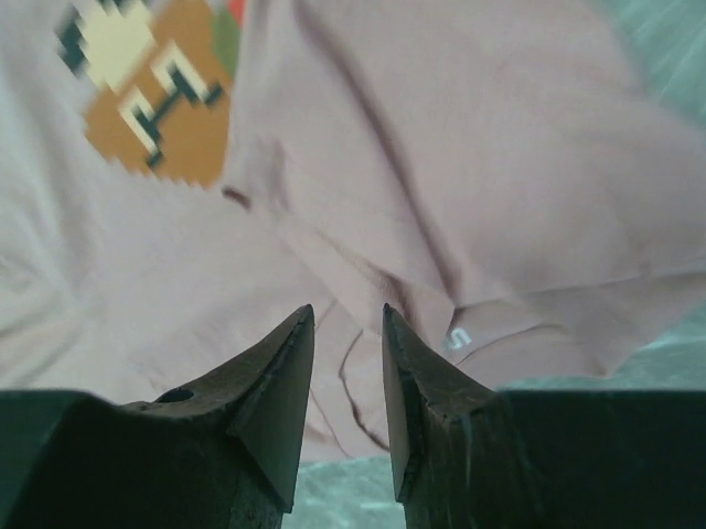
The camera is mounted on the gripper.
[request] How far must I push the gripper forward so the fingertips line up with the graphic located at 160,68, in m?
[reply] 0.137 m.
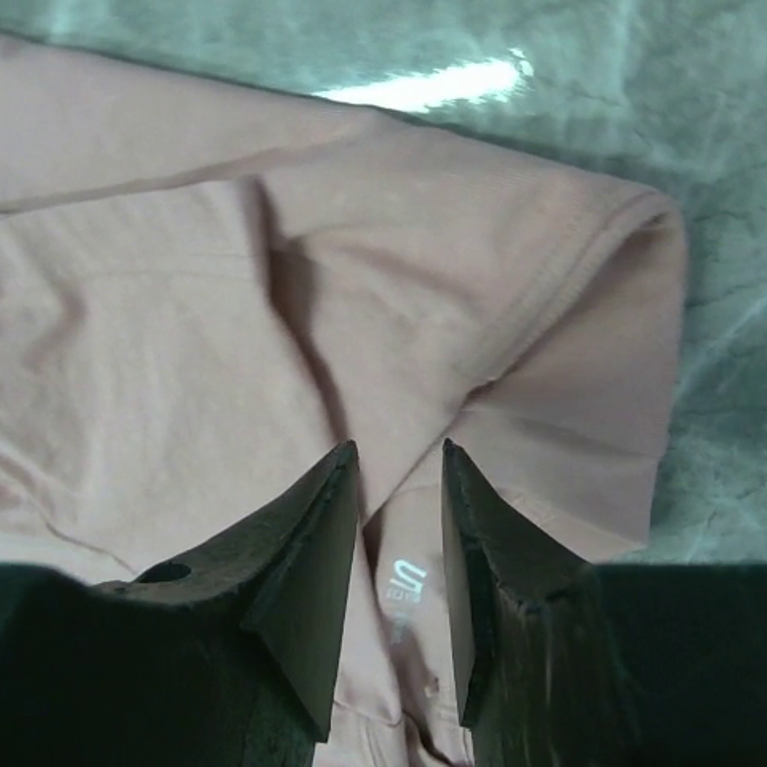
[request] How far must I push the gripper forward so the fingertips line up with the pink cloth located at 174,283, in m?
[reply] 0.067 m.
